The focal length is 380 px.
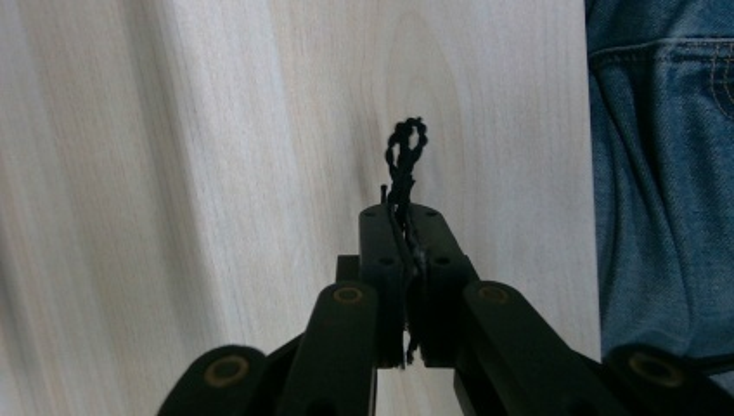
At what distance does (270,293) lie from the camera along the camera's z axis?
142 mm

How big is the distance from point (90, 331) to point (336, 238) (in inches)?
3.90

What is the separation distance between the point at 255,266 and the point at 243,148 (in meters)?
0.044

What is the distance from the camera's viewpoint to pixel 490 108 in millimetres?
137

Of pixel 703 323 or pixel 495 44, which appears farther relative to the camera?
pixel 703 323

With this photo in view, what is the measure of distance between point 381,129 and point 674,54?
0.489ft

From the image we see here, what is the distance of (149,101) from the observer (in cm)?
13.0

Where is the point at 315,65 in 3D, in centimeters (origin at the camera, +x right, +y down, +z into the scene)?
(-1.8, -5.0, 13.2)

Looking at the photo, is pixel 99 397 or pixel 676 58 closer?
pixel 99 397

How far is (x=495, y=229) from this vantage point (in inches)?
5.66

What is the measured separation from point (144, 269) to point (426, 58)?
129 mm

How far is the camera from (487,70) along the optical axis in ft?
0.444

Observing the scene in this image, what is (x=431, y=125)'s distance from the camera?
0.449 feet

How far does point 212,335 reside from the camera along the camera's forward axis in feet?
0.469

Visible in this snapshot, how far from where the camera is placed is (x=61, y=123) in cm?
12.9

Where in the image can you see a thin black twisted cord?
(404, 160)

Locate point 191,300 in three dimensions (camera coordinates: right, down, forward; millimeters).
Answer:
(-66, 35, 141)

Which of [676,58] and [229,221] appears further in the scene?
[676,58]
